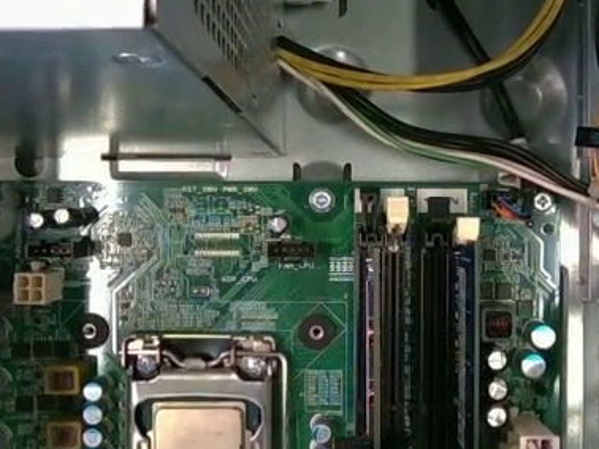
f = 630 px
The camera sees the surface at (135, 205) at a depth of 21.1 centimetres.
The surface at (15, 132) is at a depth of 16.2 centimetres.
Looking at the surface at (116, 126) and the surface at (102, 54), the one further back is the surface at (116, 126).
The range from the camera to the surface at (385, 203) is 19.5 centimetres.
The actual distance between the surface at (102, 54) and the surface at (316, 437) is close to 15.3 centimetres.
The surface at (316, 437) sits 20.0 centimetres from the camera.
